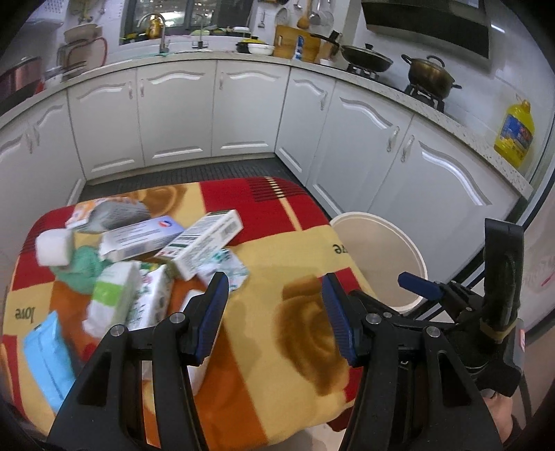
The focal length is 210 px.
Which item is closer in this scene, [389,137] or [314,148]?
[389,137]

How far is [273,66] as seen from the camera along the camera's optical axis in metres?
1.045

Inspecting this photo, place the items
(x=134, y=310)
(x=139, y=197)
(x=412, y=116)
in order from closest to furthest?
(x=134, y=310) < (x=139, y=197) < (x=412, y=116)

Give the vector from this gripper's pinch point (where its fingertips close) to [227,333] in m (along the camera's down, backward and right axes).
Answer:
(0.075, -0.069, -0.049)

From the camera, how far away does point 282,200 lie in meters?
0.368

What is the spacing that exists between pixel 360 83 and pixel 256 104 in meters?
0.733

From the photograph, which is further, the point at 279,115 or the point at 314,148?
the point at 279,115

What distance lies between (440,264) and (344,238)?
0.404 metres

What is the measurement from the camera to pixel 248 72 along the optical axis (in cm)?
102.3

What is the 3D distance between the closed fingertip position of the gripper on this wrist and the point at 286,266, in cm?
14.2

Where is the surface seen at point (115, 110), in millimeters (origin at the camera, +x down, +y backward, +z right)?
(-661, -817, -899)

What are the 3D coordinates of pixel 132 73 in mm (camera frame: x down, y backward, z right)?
(-821, -724, -761)

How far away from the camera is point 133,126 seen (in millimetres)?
951

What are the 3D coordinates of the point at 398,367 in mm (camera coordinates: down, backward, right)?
(45, -49, 39)

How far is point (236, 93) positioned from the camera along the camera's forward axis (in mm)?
1096

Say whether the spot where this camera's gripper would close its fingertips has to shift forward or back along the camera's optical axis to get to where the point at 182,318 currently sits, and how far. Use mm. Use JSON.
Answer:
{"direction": "back", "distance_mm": 55}

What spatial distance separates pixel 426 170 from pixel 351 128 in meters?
0.400

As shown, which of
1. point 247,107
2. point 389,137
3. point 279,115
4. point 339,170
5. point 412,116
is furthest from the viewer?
point 279,115

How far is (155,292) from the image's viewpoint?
0.176 metres

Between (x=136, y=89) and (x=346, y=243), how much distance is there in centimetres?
126.5

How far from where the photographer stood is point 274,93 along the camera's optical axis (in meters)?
1.188

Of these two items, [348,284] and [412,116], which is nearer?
[348,284]

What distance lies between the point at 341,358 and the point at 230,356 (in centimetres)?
11.9

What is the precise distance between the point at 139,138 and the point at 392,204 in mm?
1381

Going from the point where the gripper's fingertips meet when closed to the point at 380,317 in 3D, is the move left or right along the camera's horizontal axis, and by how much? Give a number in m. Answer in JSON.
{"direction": "right", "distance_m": 0.044}

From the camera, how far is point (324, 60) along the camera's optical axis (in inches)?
43.55

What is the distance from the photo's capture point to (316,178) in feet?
3.780
